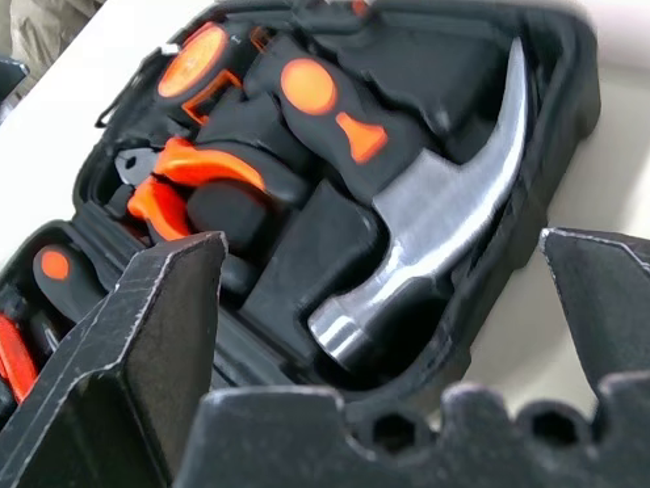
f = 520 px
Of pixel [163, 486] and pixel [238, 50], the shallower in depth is pixel [163, 486].
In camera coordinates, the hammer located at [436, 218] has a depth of 14.3 centimeters.
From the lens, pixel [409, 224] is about 14.7 centimeters away.
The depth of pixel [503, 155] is 13.7 centimeters.
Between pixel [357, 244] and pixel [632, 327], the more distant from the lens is pixel [357, 244].
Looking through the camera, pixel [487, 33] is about 15.7 centimeters away.
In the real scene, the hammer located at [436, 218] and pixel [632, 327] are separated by 7.4 centimeters, point to point.
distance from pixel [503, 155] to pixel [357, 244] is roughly 5.0 centimeters
